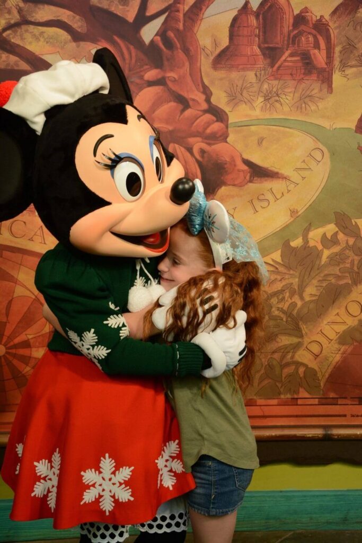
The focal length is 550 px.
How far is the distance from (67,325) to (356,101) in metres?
1.43

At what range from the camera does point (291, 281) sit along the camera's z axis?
207cm

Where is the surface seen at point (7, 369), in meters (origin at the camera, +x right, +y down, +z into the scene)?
(-0.63, 0.36, 2.01)

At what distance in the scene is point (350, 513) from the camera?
2.12m

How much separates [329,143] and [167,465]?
51.8 inches

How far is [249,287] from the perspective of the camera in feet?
4.62

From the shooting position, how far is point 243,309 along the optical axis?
55.7 inches

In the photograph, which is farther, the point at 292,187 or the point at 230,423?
the point at 292,187

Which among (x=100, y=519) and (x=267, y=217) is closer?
(x=100, y=519)

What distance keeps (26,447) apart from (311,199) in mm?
1326

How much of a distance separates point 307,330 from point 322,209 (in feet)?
1.49

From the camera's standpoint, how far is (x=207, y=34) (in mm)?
1937

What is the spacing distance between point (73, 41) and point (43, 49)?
11 centimetres

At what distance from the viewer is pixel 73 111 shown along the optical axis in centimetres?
115

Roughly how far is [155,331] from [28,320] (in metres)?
0.92

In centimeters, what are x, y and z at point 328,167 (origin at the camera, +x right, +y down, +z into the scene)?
(54, -38, 203)

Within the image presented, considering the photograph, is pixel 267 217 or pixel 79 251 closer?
pixel 79 251

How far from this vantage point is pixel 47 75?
1.16m

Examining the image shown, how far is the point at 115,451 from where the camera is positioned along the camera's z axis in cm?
120

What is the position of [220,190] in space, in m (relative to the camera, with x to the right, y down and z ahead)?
(0.14, -0.30, 2.01)

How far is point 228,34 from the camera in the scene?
6.38 ft
